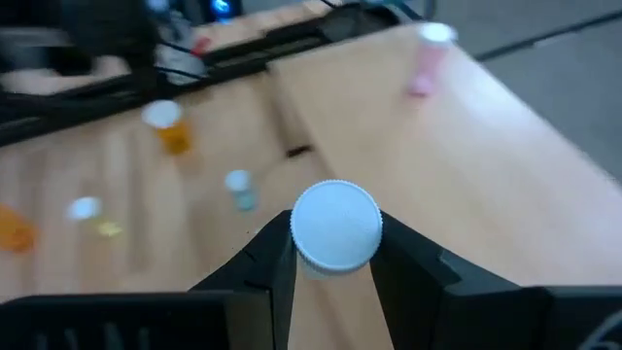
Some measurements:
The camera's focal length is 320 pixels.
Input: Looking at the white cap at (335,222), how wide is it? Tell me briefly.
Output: It's about 0.026 m across.
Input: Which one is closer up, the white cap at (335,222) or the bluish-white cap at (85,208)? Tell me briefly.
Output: That would be the white cap.
